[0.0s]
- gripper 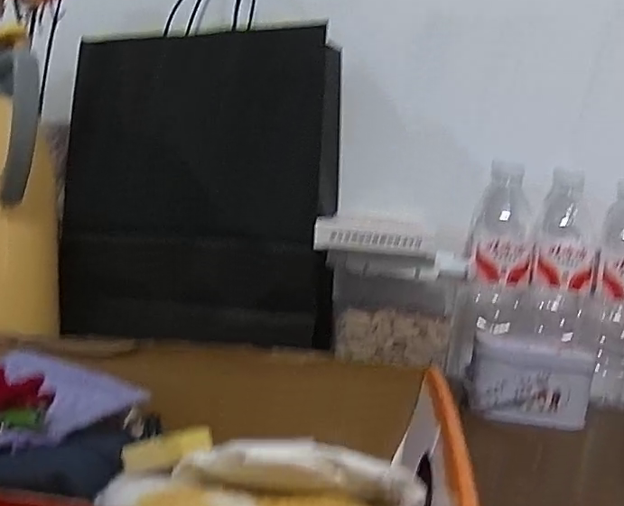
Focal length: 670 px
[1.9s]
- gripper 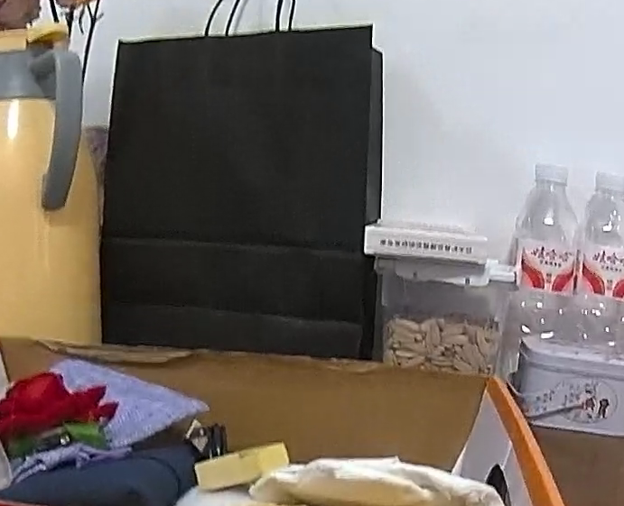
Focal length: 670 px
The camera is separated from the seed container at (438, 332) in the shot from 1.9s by 21.6 inches.
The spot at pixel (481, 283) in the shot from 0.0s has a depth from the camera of 24.4 inches.
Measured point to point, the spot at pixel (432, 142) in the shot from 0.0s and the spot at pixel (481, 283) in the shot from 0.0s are 6.1 inches apart.
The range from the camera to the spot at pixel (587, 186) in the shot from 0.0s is 25.5 inches.
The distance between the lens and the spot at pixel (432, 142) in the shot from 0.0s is 26.5 inches.
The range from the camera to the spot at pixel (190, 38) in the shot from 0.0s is 23.8 inches.
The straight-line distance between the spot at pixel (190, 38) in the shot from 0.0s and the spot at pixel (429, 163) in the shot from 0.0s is 10.3 inches.
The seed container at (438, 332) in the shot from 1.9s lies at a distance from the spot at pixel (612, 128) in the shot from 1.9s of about 11.7 inches.
